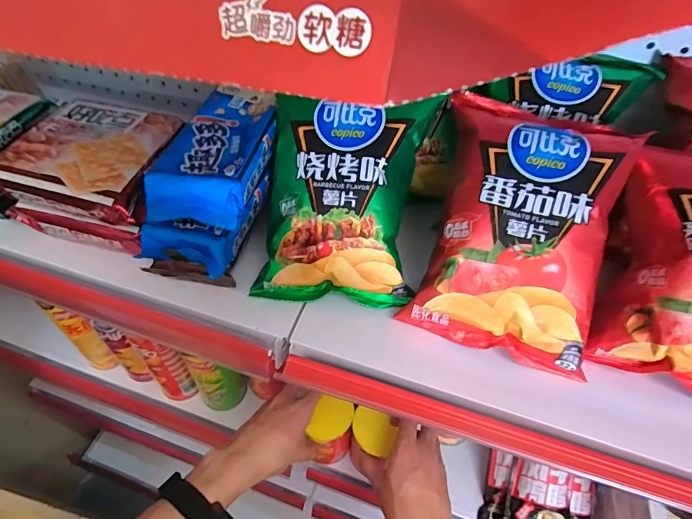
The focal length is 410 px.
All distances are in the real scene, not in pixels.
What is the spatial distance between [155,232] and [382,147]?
18.6 cm

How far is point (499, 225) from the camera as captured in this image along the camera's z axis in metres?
0.295

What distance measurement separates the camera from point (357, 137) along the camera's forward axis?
31.0 centimetres

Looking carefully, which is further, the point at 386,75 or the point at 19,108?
the point at 19,108

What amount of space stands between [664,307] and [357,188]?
0.742 ft

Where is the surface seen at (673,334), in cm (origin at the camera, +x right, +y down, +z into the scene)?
(21.9, 5.0, 28.3)

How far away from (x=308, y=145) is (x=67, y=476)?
1359mm

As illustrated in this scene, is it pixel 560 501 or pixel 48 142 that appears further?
pixel 560 501

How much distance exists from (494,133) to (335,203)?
0.416 feet

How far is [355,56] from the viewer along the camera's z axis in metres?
0.093

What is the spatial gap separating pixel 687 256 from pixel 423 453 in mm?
291

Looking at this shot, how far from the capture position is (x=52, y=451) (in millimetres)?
1105

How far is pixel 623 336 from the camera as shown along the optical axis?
0.307m

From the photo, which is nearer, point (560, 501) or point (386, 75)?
point (386, 75)

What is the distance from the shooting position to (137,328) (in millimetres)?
691

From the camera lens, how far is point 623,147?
295mm

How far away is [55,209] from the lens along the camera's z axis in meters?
0.332

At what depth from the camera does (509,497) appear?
51.6 centimetres

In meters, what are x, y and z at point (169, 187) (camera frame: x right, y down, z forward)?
(-0.129, -0.053, 0.293)

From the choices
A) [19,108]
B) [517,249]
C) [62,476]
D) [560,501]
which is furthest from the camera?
[62,476]

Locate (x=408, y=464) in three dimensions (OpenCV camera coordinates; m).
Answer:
(0.063, 0.208, 0.417)

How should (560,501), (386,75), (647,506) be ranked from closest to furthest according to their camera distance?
(386,75) < (647,506) < (560,501)

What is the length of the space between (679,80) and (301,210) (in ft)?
1.053
